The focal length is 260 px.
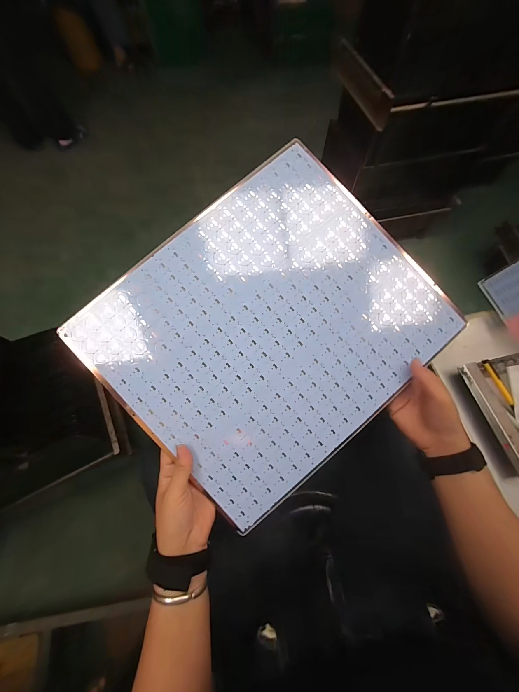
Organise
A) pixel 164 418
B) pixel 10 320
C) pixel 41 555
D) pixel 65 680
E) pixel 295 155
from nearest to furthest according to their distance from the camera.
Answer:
1. pixel 164 418
2. pixel 295 155
3. pixel 65 680
4. pixel 41 555
5. pixel 10 320

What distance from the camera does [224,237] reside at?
13.01 inches

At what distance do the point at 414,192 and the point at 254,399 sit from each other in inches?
53.12

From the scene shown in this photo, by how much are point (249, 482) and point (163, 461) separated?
0.109 m

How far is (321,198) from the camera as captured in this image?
340mm

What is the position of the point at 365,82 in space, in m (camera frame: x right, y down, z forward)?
(0.316, -0.785, 0.761)

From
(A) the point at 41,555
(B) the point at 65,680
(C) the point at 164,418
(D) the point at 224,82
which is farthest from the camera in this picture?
(D) the point at 224,82

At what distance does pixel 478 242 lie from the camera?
3.800ft

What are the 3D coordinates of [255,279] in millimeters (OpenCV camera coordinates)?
(-5, -84, 327)

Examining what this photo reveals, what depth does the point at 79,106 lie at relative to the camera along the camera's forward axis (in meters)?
1.707

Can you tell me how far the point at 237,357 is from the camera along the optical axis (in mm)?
319

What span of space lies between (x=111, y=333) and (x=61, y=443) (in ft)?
2.390

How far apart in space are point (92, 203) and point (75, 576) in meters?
2.155

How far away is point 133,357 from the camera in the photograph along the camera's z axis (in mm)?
314

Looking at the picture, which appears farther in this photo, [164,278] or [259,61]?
[259,61]

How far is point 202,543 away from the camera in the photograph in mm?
287

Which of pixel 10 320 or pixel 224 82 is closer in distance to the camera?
pixel 10 320

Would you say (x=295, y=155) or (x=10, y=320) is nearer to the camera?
(x=295, y=155)

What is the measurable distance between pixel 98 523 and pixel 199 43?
105.65 inches

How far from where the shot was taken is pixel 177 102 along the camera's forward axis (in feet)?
6.038

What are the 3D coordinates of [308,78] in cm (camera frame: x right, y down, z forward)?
(29.7, -162.8, 155.8)

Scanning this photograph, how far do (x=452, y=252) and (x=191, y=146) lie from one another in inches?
77.45

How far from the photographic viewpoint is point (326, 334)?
1.069 feet
